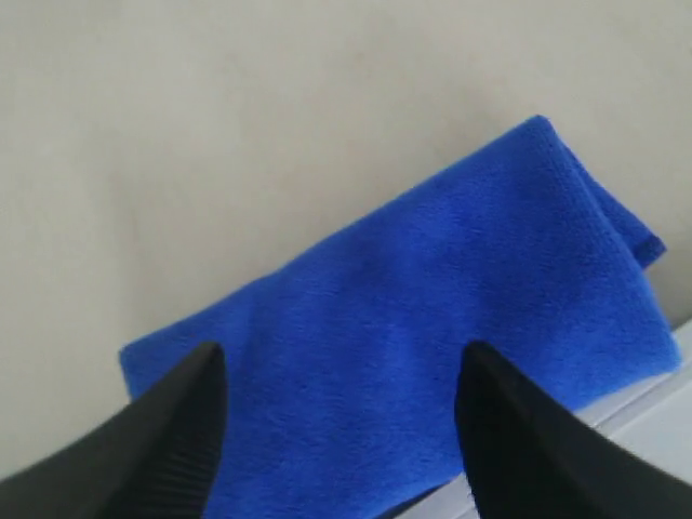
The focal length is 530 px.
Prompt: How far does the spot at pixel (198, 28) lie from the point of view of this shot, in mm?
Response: approx. 236 mm

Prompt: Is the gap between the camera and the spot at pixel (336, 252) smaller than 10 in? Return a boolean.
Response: true

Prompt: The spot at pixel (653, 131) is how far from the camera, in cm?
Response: approx. 17.7 cm

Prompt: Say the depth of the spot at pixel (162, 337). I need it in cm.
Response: approx. 15.9 cm

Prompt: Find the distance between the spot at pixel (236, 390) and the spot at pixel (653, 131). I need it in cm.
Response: approx. 15.6 cm

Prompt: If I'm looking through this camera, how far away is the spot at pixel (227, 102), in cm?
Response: approx. 22.1 cm

